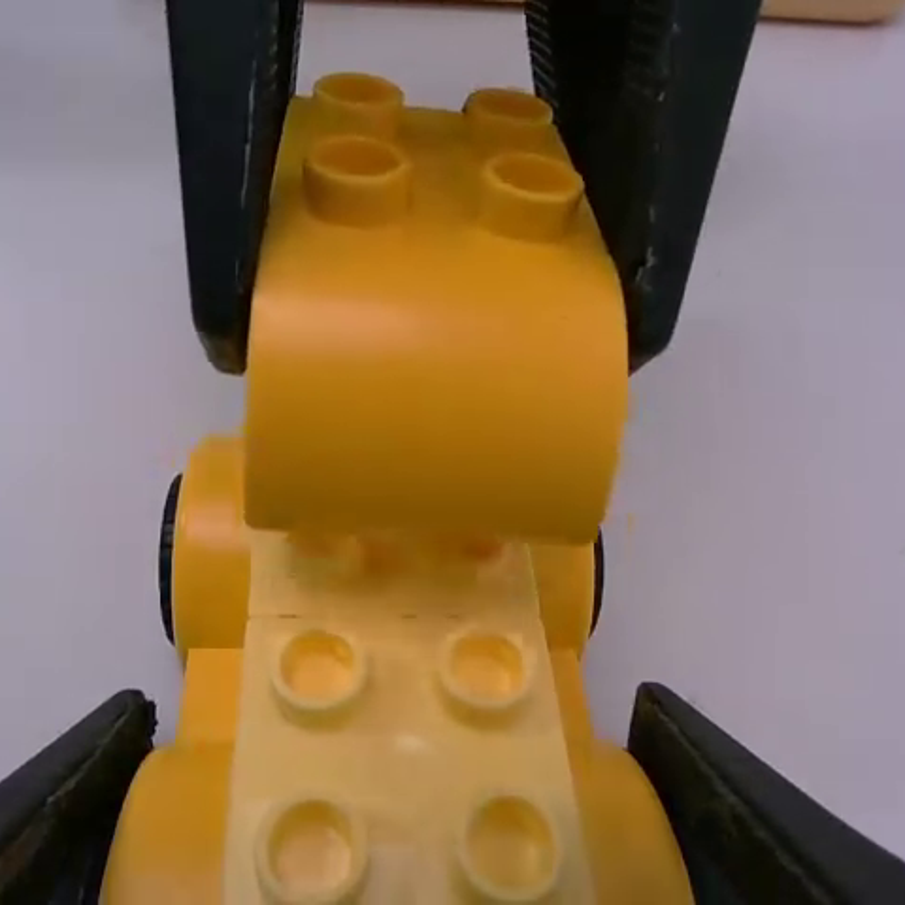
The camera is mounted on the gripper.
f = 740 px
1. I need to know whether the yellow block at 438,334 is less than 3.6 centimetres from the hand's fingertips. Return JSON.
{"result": false}
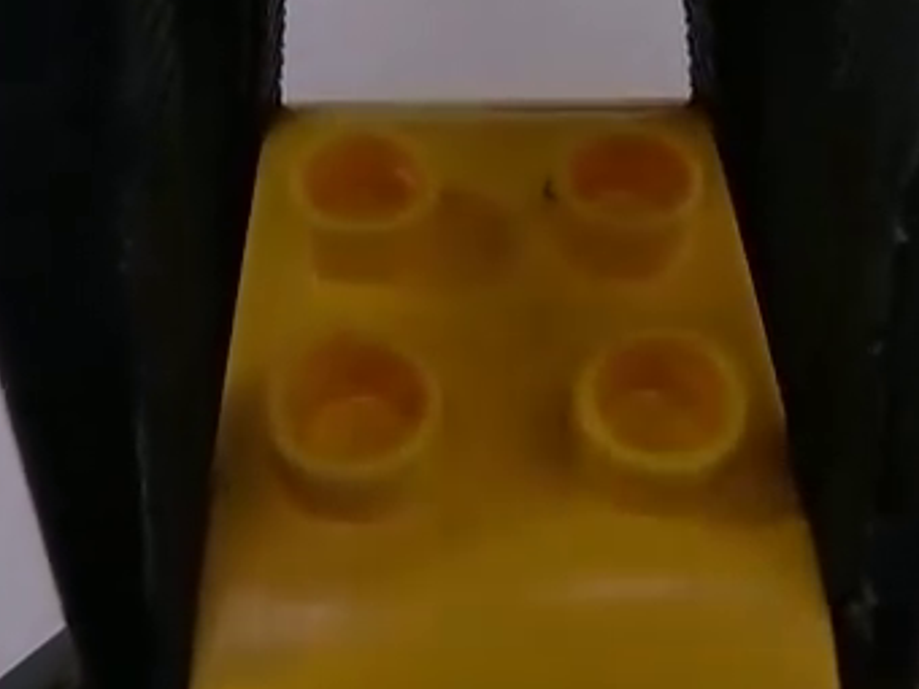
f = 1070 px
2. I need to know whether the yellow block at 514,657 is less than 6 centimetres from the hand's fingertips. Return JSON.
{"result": true}
